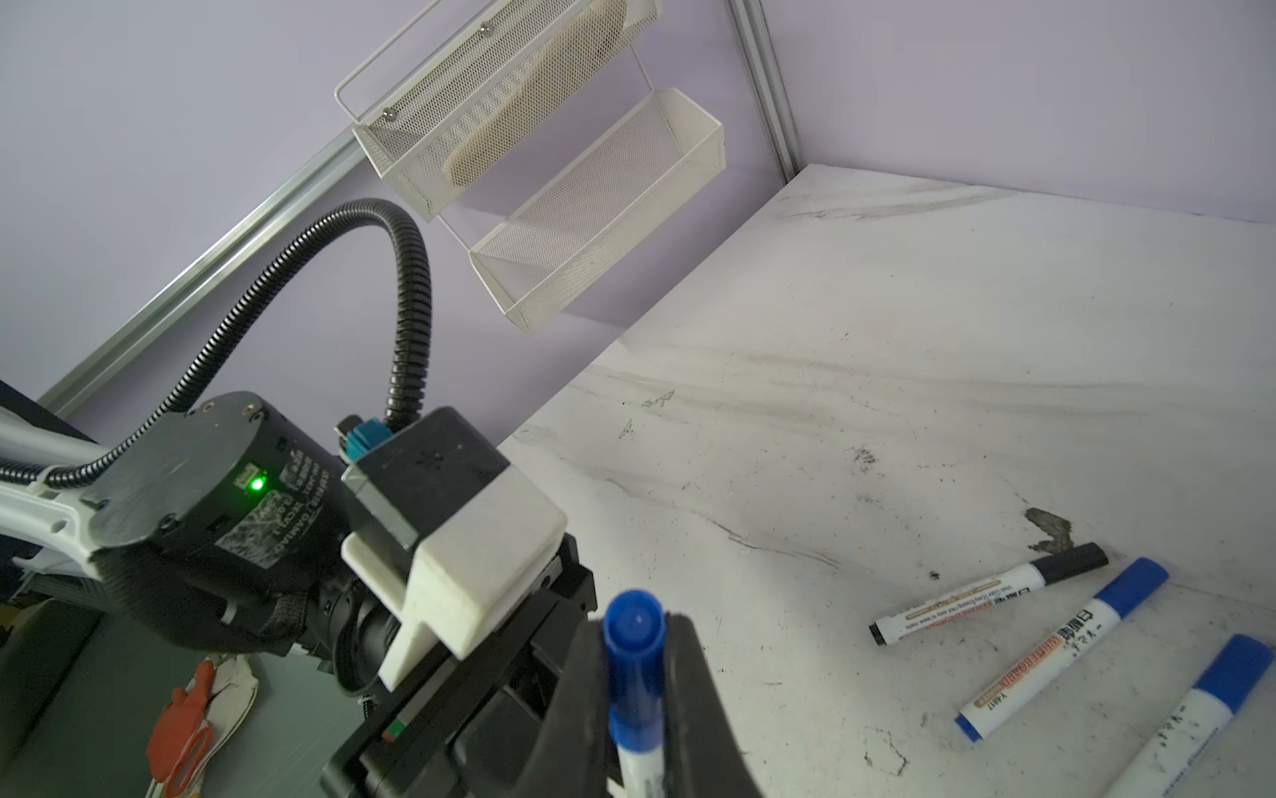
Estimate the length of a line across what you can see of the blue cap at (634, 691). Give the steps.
Real size ≈ 3.3 cm
Edges: (634, 590), (634, 751)
Apparent size = 751 − 590 = 161 px
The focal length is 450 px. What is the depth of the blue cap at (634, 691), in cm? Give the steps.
Distance from the camera = focal length × real size ÷ apparent size = 450 × 3.3 ÷ 161 = 9.2 cm
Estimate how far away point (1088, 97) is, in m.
0.367
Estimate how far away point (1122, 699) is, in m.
0.233
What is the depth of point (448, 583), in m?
0.094
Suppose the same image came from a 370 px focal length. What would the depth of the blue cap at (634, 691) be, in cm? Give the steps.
Distance from the camera = focal length × real size ÷ apparent size = 370 × 3.3 ÷ 161 = 7.6 cm
